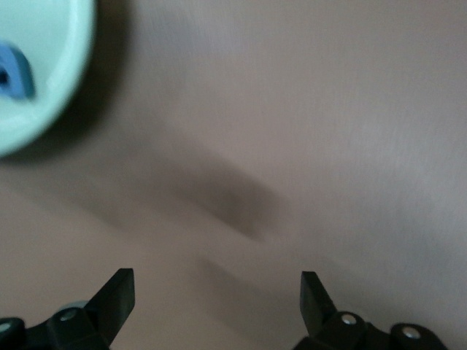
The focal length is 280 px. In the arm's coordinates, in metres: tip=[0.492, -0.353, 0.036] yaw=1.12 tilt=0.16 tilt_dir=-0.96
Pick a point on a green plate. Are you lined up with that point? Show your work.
Green plate: pixel (52, 30)
Where the gripper would land: (226, 249)
Error right in the image ≈ -0.103 m
Error up in the image ≈ 0.149 m
Image right, in the arm's axes = (cos(yaw), sin(yaw)) = (cos(1.12), sin(1.12)) = (0.436, 0.900)
Image up, in the arm's axes = (-sin(yaw), cos(yaw)) = (-0.900, 0.436)
Move = error right × image right + error up × image up = -0.103 × (0.436, 0.900) + 0.149 × (-0.900, 0.436) = (-0.179, -0.028) m
Goal = tip + move = (0.492, -0.353) + (-0.179, -0.028) = (0.313, -0.381) m
Distance to move = √((-0.179)² + (-0.028)²) = 0.181 m
Lined up (within 0.02 m)? 0.181 ≥ 0.02, so no
